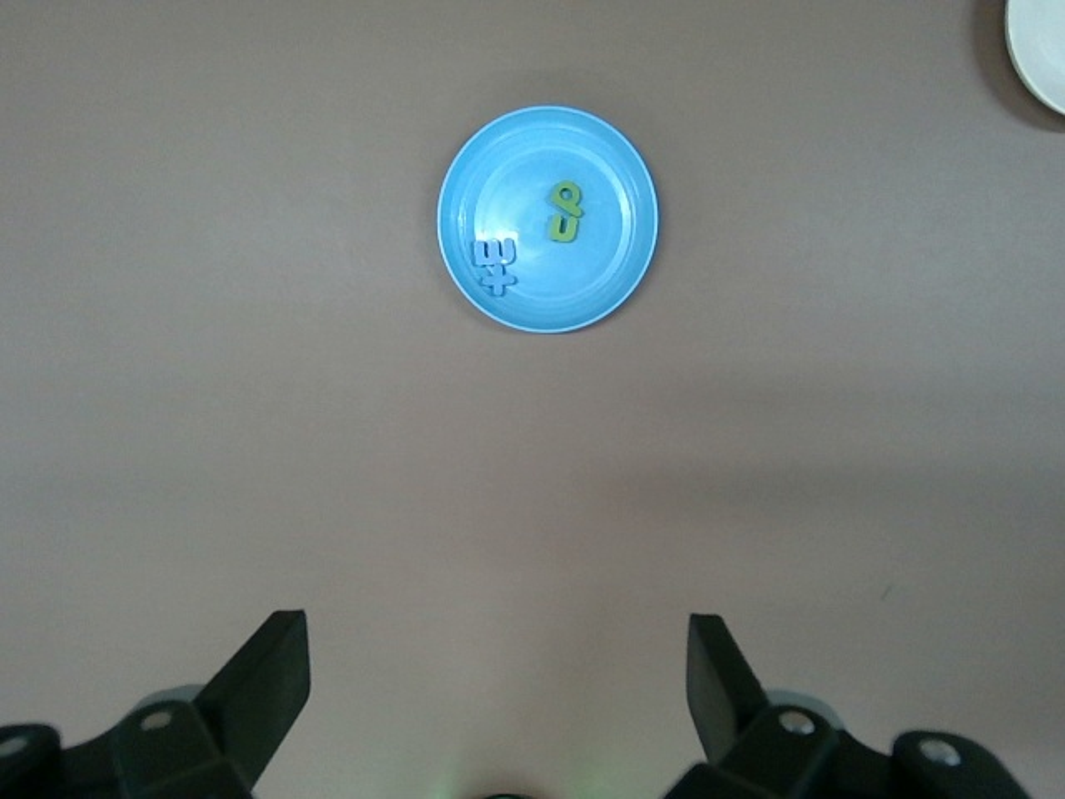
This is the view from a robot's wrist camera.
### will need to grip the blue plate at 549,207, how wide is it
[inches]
Roughly 7.8 inches.

